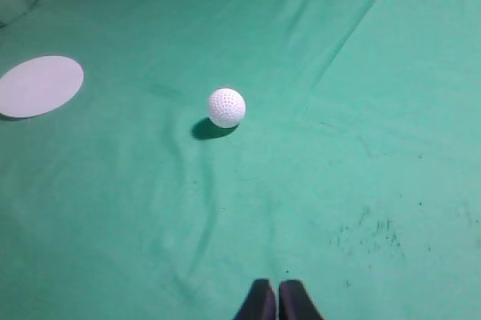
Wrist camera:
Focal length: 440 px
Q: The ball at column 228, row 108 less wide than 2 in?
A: Yes
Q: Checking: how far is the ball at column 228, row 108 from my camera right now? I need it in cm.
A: 43.7 cm
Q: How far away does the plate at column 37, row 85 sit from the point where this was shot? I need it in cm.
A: 58.0 cm
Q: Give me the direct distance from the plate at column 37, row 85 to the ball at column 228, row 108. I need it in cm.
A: 30.7 cm
